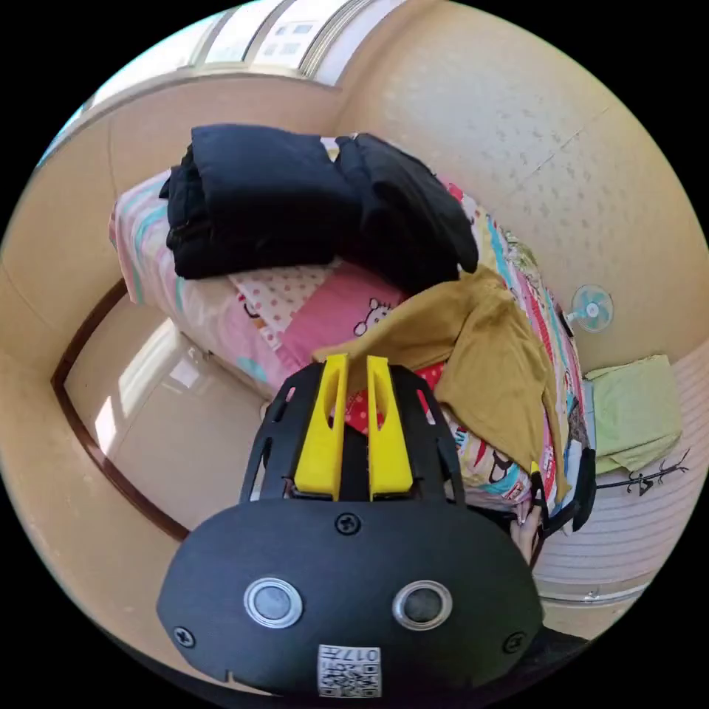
Input: I want to know how far point (205,301) is from the camera.
Output: Point (205,301) sits 10.1 inches from the camera.
Input: Is point (246,211) nearer than 3 inches to the camera or not?
Output: no
Input: Between point (457,406) and point (264,536), how far is it?
Output: Measured in 3D, the distance from point (264,536) to point (457,406) is 14.5 inches.
Input: So how far away from us is point (362,254) in this picture?
Output: The depth at point (362,254) is 12.5 inches.
Input: Please give distance of point (205,301) from point (279,360).
Output: distance from point (205,301) to point (279,360) is roughly 5.9 inches
Input: Please report the distance between the lens and point (264,536).
Output: Measured from the camera, point (264,536) is 1.6 inches away.
Input: Which is closer to where the photo was taken from, point (491,488) or point (279,360)?
Output: Checking point (491,488) against point (279,360), the one with less depth is point (279,360).
Input: Please tell me the depth of point (457,406) as seen from the camera.
Output: Relative to the camera, point (457,406) sits at a depth of 13.6 inches.
